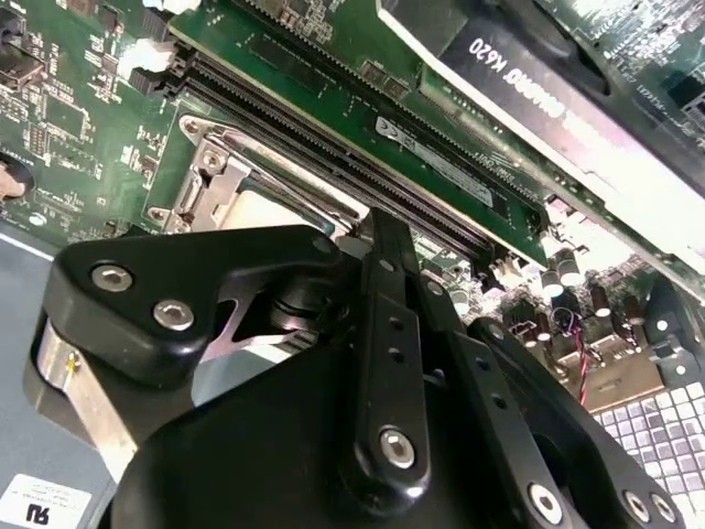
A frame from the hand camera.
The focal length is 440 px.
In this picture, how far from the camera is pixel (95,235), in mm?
Somewhere near 220 mm.
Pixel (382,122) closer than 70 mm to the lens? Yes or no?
no
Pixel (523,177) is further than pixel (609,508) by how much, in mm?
That's about 84 mm.
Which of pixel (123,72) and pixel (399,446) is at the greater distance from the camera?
Pixel (123,72) is further.
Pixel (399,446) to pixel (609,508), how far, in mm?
Straight line: 42 mm.
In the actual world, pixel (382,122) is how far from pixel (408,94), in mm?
They're about 17 mm apart.
